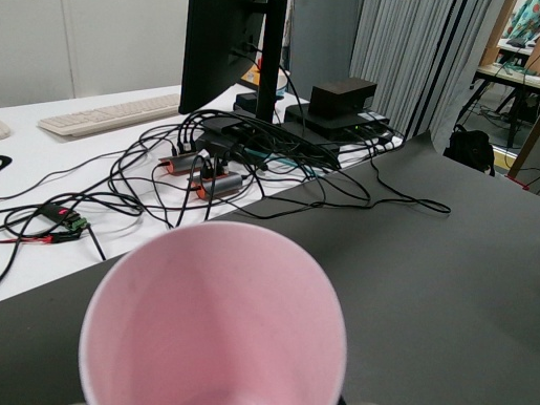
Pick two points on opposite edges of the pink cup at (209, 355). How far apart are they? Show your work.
Physical span ≈ 7.3 cm
Edges: (80, 355), (345, 355)
Span in the image = 345 - 80 = 265 px
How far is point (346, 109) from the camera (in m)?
1.119
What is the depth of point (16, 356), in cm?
45.4
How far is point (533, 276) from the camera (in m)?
0.695
